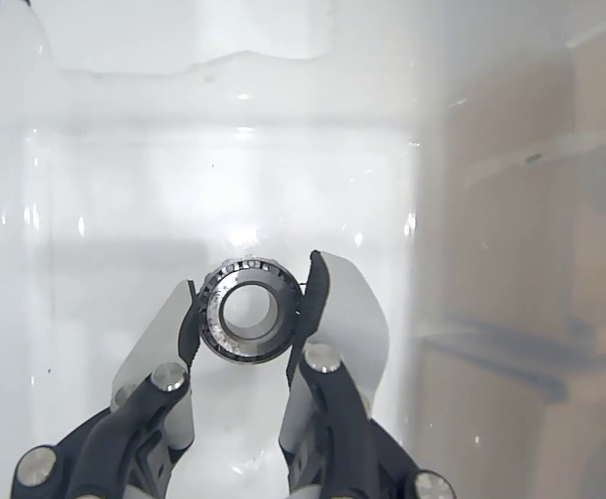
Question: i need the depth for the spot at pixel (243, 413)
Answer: 15.0 cm.

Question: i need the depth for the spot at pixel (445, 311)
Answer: 16.0 cm.

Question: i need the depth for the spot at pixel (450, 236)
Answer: 15.8 cm.

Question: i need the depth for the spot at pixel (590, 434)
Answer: 9.6 cm.

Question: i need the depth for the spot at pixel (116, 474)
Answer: 5.6 cm.

